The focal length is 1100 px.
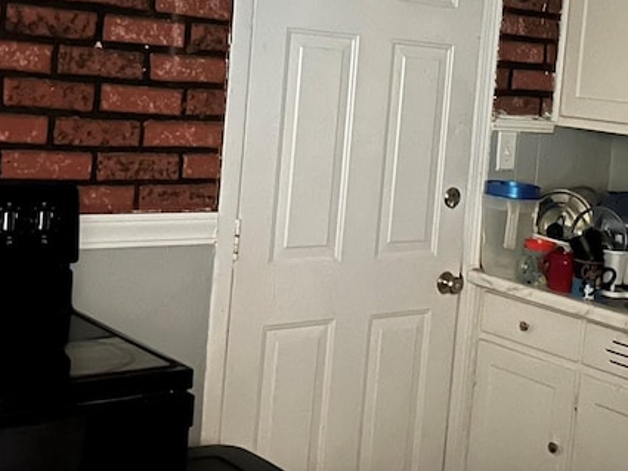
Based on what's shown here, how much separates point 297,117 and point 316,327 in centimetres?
58

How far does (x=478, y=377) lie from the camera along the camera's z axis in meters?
3.36

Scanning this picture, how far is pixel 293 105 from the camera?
291 centimetres

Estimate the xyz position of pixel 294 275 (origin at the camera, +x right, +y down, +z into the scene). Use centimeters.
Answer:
(-5, 10, 302)

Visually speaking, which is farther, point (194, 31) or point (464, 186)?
point (464, 186)

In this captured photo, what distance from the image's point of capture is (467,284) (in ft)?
11.0

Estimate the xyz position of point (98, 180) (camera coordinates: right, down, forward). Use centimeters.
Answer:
(-49, -13, 263)

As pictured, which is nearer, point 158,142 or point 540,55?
point 158,142

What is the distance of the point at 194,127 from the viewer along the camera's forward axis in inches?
108

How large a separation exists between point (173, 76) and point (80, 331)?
658 millimetres

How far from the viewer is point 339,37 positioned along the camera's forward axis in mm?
2942

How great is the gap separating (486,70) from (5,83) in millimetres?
1418

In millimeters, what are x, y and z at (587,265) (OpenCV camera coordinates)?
(778, 88, 3108)

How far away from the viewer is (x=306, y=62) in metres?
2.91

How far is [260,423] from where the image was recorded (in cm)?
304

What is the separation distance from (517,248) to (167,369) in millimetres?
1570

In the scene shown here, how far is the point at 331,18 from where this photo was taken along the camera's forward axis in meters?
2.92

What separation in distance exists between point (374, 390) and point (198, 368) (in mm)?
586

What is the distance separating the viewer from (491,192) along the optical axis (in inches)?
130

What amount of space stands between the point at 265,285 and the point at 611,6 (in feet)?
4.38

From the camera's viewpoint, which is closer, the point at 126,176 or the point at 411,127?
the point at 126,176
